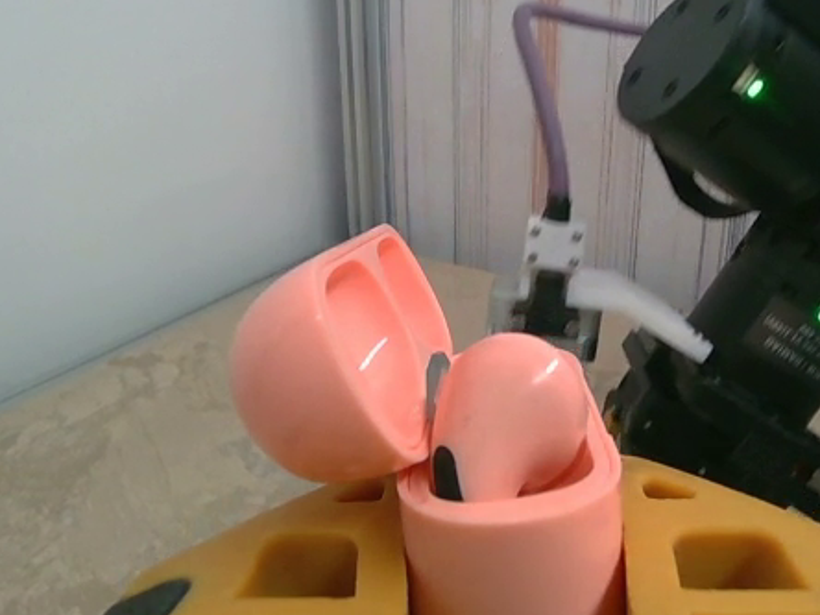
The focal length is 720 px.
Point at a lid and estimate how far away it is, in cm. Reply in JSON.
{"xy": [338, 342], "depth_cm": 6.7}
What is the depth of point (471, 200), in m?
0.906
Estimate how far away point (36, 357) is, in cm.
67.7
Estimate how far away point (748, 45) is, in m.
0.205
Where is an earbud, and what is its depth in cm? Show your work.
Pixel: (510, 407)
Endpoints: (434, 418), (586, 418)
Apparent size = 586 − 434 = 152 px
Real size ≈ 1.5 cm
Depth = focal length × real size / apparent size = 720 × 1.5 / 152 = 7.1 cm
